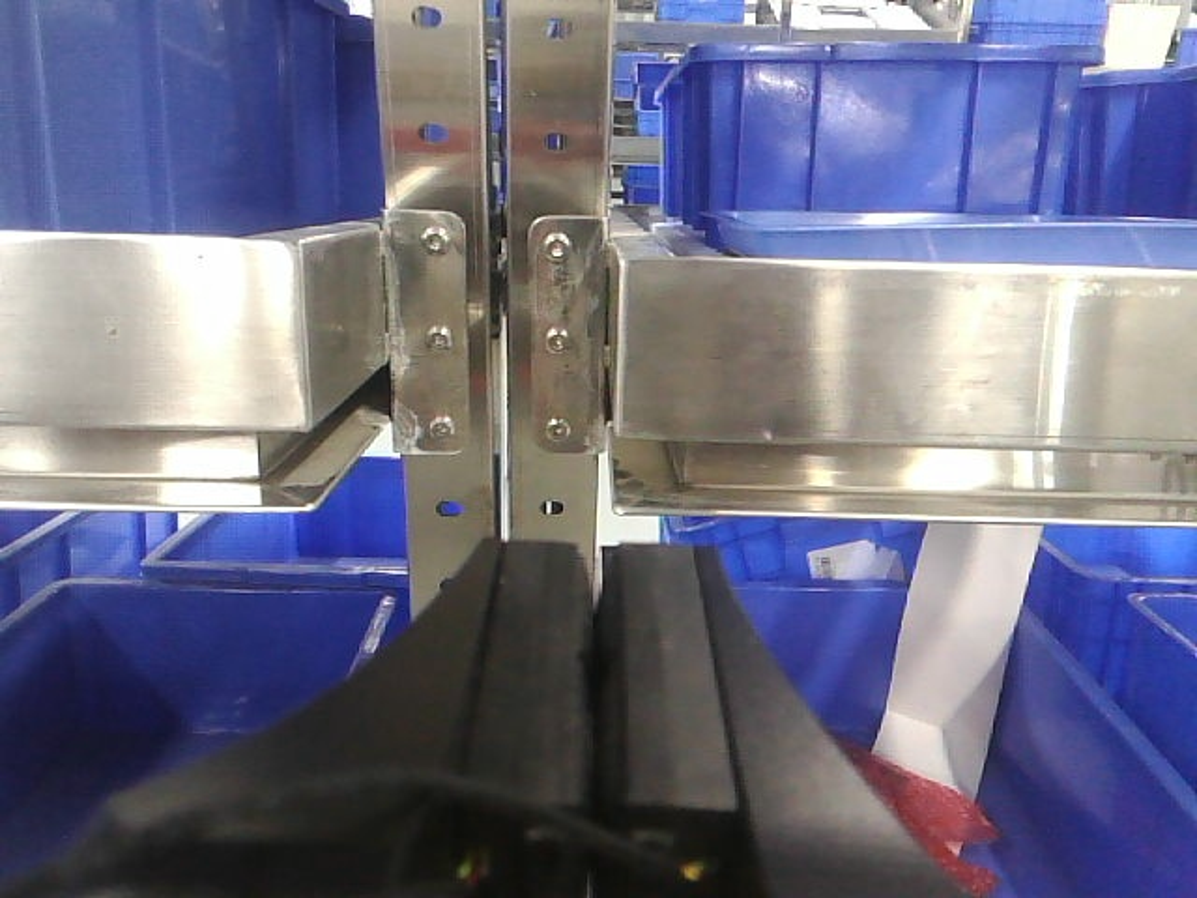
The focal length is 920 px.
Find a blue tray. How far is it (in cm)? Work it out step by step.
Position in the image: (799, 126)
Opposite edges: (665, 136), (1069, 130)
Apparent size = √((1069 - 665)² + (136 - 130)²) = 404 px
Physical size ≈ 35.0 cm
Distance from the camera = focal length · physical size / apparent size = 920 · 35.0 / 404 = 79.7 cm
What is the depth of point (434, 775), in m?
0.067
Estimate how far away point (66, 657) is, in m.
0.894
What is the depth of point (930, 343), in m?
0.317
